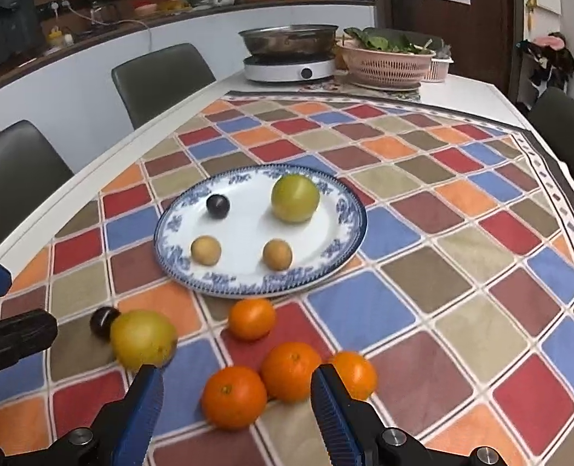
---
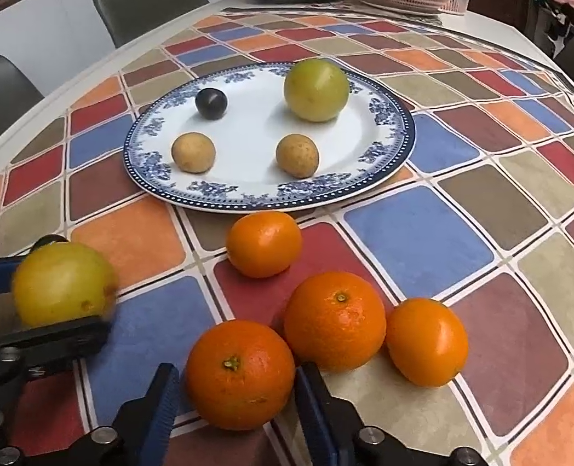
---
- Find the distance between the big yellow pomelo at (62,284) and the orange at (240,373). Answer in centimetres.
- 8.0 cm.
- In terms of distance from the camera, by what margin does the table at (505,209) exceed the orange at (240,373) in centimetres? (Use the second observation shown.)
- 9.0 cm.
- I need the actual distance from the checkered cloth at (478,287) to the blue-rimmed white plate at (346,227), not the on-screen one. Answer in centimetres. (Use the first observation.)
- 13.9 cm.
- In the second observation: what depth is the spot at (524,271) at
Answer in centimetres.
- 15.9 cm.
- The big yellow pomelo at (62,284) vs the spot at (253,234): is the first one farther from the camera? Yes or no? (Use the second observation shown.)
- No.
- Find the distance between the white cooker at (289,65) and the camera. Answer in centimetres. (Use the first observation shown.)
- 74.8 cm.
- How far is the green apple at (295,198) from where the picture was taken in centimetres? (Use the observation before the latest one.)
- 31.9 cm.
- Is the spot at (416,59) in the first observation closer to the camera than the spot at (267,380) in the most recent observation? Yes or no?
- No.
